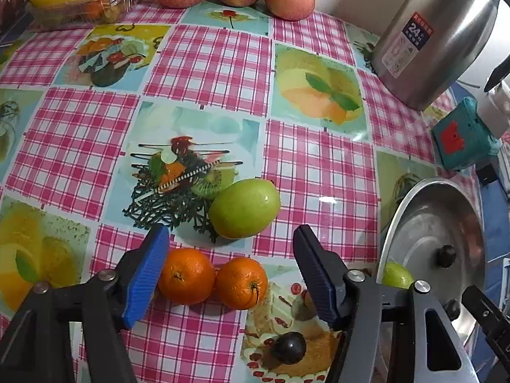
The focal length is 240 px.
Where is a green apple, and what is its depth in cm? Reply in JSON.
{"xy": [244, 208], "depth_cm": 15.5}
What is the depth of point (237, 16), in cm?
29.5
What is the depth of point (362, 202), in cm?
20.5
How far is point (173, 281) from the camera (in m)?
0.135
